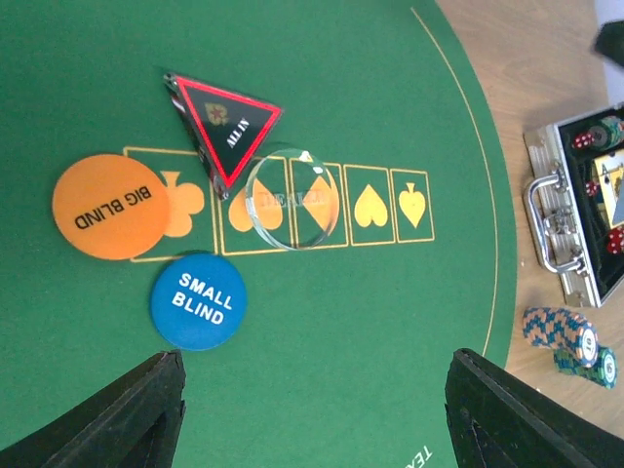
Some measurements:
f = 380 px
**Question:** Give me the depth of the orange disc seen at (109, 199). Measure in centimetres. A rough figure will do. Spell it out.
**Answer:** seventeen centimetres

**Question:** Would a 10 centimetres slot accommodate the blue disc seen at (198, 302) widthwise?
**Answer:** yes

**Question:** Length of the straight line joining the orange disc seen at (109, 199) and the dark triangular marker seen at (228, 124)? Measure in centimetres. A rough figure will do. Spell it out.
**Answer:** seven centimetres

